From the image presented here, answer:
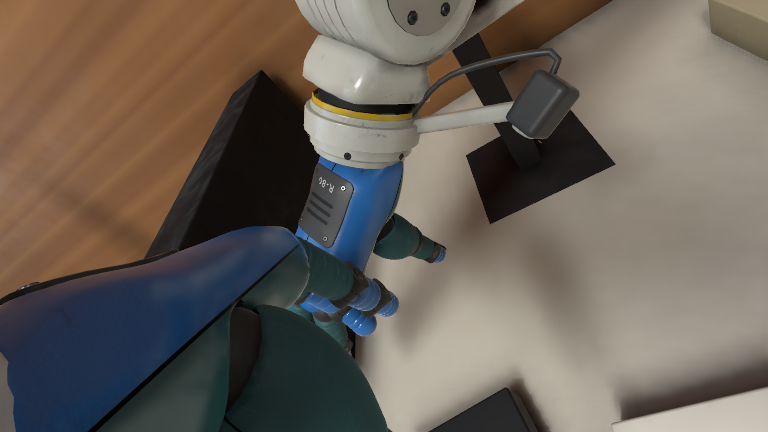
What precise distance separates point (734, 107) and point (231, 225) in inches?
17.17

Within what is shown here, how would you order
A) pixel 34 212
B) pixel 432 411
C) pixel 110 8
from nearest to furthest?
pixel 432 411 → pixel 110 8 → pixel 34 212

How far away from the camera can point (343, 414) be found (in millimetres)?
82

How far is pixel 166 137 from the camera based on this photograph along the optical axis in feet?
1.99

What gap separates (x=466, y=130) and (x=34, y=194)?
747mm

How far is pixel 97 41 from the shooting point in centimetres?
50.3

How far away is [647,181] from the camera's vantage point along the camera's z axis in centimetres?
32.2

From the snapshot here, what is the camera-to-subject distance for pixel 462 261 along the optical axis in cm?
38.9

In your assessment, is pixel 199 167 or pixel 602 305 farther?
pixel 199 167

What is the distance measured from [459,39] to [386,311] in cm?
16.0

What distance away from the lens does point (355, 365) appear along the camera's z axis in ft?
0.30

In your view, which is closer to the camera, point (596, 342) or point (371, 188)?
point (371, 188)

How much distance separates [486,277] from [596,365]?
11.8cm

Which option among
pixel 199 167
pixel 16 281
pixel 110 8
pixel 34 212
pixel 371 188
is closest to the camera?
pixel 371 188

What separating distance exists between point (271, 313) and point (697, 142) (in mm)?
377

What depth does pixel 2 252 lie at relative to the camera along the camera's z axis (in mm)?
766

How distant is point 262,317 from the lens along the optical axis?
8.3 cm

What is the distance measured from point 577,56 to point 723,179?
0.827 ft

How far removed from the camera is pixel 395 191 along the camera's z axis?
213mm

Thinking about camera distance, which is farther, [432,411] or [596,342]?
[432,411]

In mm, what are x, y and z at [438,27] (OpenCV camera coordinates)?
(24, -84, 171)

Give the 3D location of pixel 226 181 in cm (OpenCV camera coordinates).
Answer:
(-14.7, -3.2, 35.7)

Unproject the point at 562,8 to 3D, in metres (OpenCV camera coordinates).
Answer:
(0.234, -0.273, 0.501)
